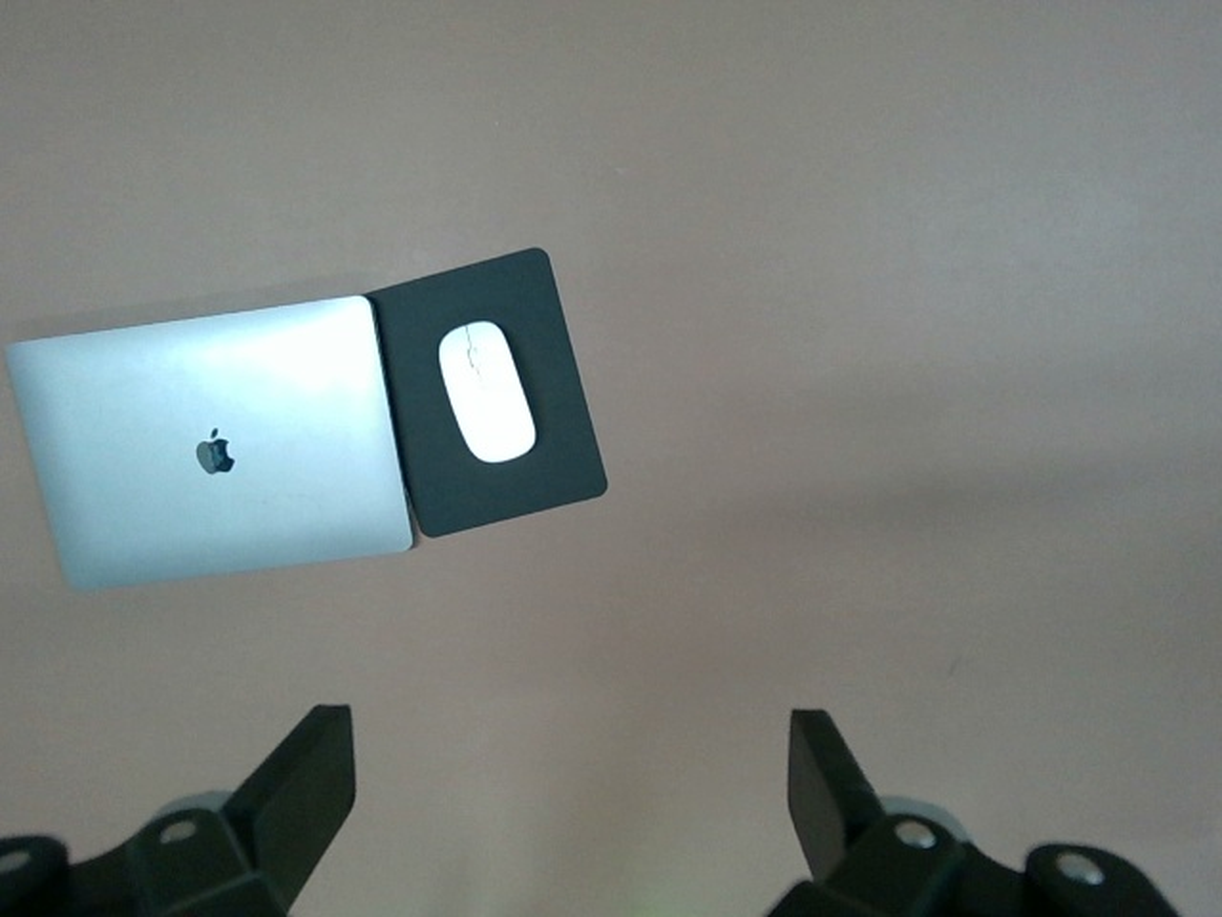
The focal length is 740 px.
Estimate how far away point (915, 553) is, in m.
0.630
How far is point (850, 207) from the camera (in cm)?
58.5
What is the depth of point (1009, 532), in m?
0.627
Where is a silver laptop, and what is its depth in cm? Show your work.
Pixel: (222, 444)
Edges: (36, 470), (389, 421)
Size in the image = sqrt((389 - 36)^2 + (470 - 421)^2) = 356 px
Real size: about 30.0 cm
Distance = focal length * real size / size in the image = 740 * 30.0 / 356 = 62.4 cm
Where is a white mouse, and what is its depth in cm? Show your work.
Pixel: (485, 392)
Edges: (463, 325), (507, 459)
Size in the image = sqrt((507 - 463)^2 + (459 - 325)^2) = 141 px
Real size: about 11.2 cm
Distance = focal length * real size / size in the image = 740 * 11.2 / 141 = 58.8 cm
